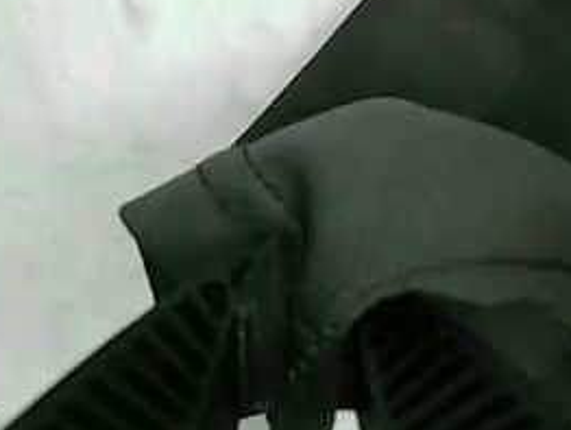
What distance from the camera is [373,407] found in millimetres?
108

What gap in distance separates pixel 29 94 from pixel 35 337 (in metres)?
0.049

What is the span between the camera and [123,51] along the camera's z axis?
0.642ft

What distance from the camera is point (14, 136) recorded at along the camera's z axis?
0.670 feet

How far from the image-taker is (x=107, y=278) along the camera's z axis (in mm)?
197

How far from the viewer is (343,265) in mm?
126

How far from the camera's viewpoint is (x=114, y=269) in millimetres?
197

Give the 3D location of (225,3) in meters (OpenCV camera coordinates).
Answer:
(-0.012, -0.041, 0.188)

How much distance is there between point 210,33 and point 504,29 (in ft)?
0.192

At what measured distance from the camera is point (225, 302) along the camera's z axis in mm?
124

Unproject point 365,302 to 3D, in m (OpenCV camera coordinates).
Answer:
(0.010, 0.011, 0.121)

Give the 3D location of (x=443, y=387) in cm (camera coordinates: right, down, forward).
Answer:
(1.7, 1.9, 10.7)

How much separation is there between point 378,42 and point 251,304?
64 mm

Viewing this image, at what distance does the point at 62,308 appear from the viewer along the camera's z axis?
20.0 cm

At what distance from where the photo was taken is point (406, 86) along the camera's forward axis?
167mm
